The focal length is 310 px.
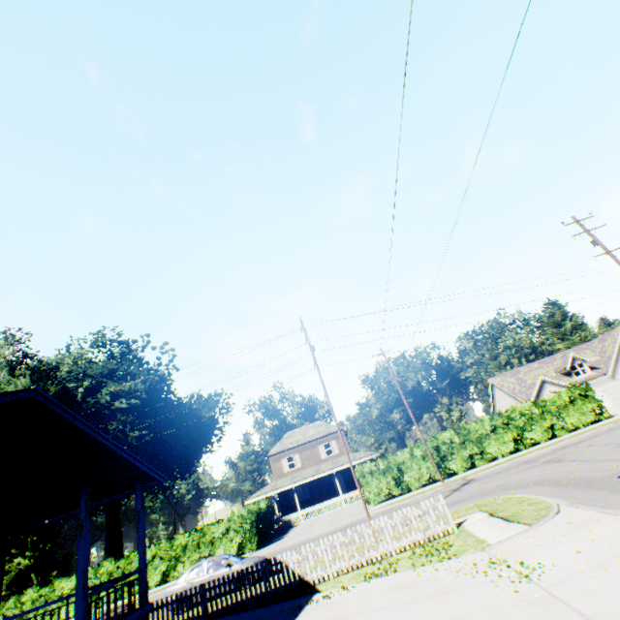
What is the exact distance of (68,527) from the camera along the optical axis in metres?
79.6

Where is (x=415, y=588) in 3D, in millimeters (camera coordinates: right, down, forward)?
(2645, 7009, 7801)

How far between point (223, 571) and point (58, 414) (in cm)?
1190

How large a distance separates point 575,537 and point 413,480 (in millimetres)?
20398

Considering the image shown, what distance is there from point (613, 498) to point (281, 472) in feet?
117

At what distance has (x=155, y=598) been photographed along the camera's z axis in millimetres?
21078

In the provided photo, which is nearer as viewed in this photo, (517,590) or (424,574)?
(517,590)

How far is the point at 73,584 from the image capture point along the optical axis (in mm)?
25766

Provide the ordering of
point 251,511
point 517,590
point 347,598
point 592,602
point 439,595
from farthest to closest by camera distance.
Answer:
point 251,511 > point 347,598 > point 439,595 > point 517,590 > point 592,602

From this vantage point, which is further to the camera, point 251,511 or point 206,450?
point 206,450

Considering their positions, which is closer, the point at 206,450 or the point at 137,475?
the point at 137,475

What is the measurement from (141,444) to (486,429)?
1814 inches

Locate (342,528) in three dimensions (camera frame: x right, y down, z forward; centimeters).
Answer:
(222, 1492, 2117)

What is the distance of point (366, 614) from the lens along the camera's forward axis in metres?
7.10

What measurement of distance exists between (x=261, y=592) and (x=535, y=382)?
3848cm

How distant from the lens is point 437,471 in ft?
81.9

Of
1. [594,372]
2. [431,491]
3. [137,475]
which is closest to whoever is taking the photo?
[137,475]

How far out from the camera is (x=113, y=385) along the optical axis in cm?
4591

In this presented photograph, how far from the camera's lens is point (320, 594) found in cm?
905

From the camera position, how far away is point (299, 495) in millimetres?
42125

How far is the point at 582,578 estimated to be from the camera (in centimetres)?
608

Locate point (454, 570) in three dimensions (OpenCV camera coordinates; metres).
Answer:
(3.87, 6.96, 8.29)

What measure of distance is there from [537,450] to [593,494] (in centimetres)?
1530
